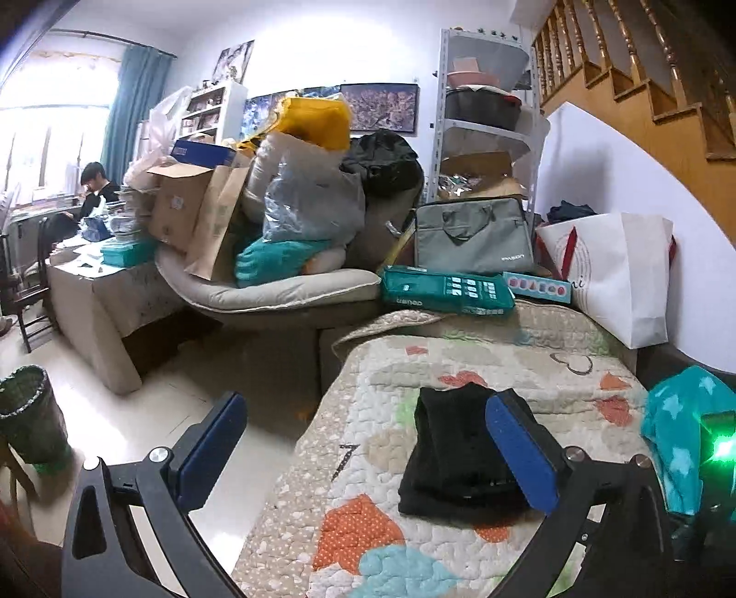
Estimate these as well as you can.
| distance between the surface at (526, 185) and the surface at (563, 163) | 74.4 cm. |
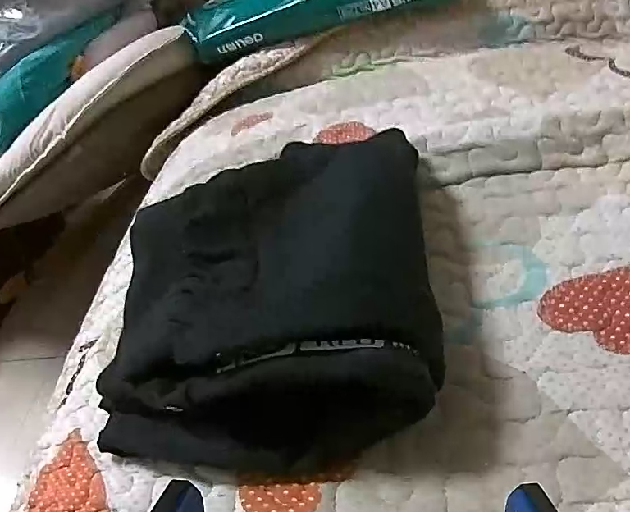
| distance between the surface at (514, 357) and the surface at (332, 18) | 44.4 cm. |
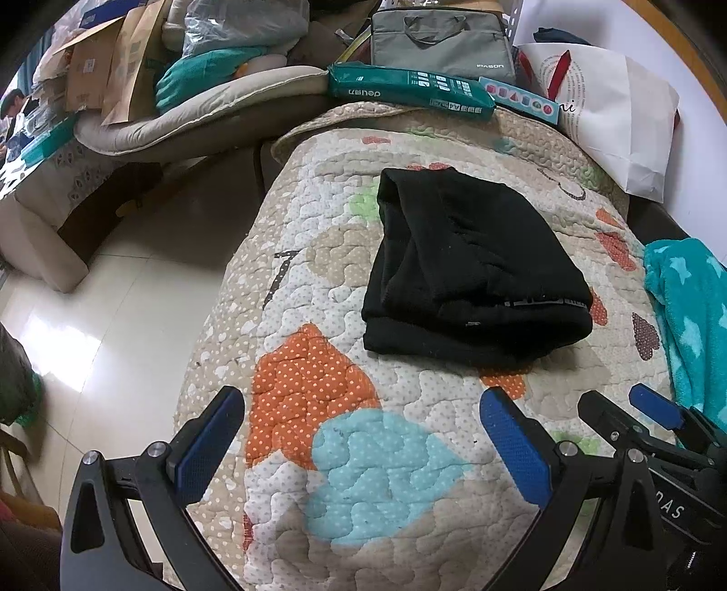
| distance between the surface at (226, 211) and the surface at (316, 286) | 78.2 cm. |
